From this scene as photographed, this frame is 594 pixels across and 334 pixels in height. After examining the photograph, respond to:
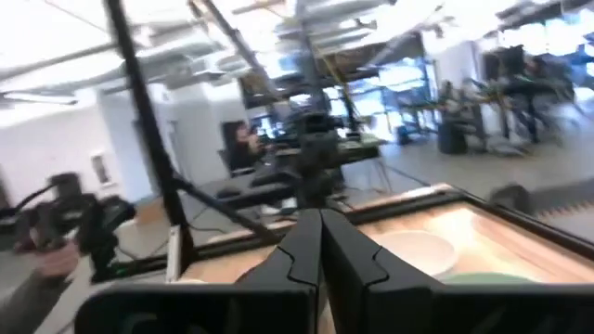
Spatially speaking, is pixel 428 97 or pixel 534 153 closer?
pixel 534 153

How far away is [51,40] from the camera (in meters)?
4.09

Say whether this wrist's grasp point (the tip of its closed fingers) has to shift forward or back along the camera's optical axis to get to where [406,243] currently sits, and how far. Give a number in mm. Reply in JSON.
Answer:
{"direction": "forward", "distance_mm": 389}

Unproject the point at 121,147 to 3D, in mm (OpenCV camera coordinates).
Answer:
(-2830, -381, 4906)

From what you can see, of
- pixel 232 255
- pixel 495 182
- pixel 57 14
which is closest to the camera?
pixel 232 255

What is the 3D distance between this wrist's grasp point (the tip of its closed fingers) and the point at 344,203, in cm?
74.7

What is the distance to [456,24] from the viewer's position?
15.155 ft

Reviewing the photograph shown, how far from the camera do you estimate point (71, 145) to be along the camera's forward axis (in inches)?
181.15

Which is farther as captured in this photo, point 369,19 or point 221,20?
point 369,19

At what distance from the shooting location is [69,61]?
14.251ft

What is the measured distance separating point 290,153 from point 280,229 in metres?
0.28

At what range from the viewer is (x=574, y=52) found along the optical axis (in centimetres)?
392.2

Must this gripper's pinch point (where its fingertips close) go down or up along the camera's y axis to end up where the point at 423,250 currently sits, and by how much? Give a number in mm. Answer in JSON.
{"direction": "down", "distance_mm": 108}

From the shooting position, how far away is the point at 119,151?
192.82 inches

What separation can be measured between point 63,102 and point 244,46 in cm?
290.0

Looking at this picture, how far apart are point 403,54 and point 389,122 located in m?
1.12

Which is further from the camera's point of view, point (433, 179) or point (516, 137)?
point (516, 137)

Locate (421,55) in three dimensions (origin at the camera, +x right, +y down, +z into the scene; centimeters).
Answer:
(209.5, -188.6, 490.7)

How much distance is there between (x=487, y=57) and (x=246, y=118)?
3.75m

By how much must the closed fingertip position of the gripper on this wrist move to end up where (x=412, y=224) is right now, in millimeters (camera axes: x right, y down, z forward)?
(261, 107, 580)

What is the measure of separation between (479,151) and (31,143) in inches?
259.00

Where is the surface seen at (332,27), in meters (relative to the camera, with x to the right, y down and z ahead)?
(0.627, -2.313, 4.856)

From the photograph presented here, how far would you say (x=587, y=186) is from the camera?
245.7 cm

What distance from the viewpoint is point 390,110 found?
5.14 meters

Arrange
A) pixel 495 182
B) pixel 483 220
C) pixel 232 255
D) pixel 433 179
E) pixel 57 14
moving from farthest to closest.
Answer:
pixel 57 14 → pixel 433 179 → pixel 495 182 → pixel 232 255 → pixel 483 220

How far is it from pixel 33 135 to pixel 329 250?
5.81m

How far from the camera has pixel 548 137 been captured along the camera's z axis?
4.19 m
